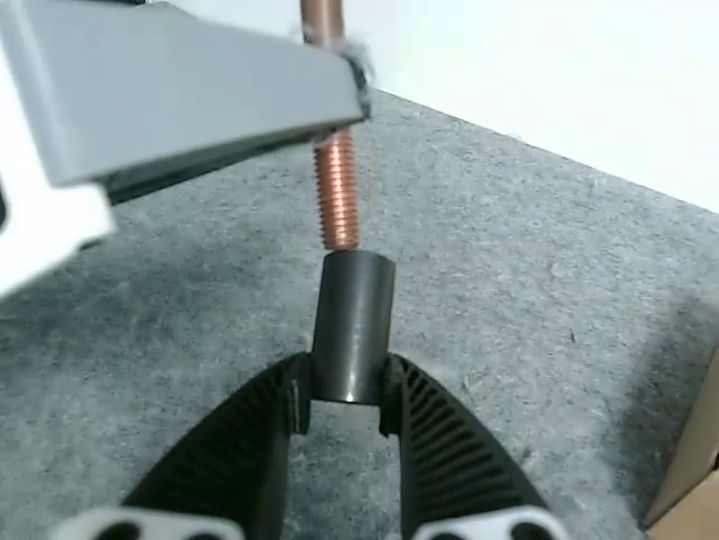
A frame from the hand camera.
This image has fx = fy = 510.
[request] i need the depth for the sleeve at [352, 321]
[reply] 12.3 centimeters
[request] the spot at [400, 45] further than 64 centimeters from cam
Return a boolean.
[reply] false
[request] Tell me how far into the scene the spot at [276, 120] sits, measured from the camera.
[reply] 8.1 centimeters
[request] Looking at this photo, is the spot at [574, 420] or the spot at [646, 68] farther from where the picture was taken?
[reply] the spot at [646, 68]
[request] is the spot at [545, 102] more distant from the lens than the spot at [467, 446]
Return a boolean.
[reply] true
[request] Need depth of the spot at [530, 520] from the camera.
[reply] 7.6 centimeters
